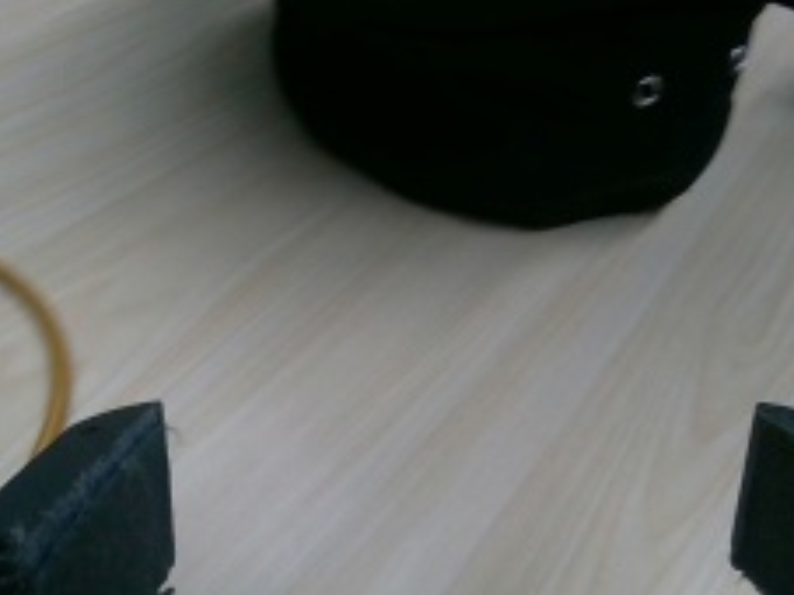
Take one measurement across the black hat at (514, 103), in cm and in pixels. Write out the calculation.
Actual span ≈ 17.3 cm
Endpoints: (292, 103), (729, 103)
Span in pixels = 729 − 292 = 437 px
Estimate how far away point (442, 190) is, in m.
0.291
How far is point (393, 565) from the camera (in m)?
0.201
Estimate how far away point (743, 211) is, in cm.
31.7
